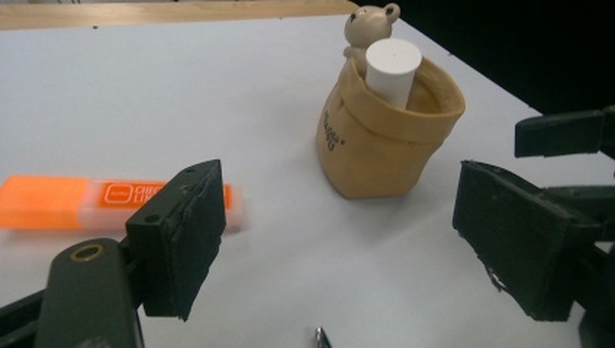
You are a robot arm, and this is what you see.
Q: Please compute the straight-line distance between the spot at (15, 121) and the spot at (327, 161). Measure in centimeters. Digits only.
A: 20.4
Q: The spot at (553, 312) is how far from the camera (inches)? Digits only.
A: 2.7
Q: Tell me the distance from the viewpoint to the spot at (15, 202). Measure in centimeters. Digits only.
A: 14.7
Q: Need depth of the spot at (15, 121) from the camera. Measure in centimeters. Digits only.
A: 20.2
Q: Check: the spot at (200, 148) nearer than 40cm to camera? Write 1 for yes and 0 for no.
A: 1
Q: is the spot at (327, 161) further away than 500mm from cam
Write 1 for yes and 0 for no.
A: 0
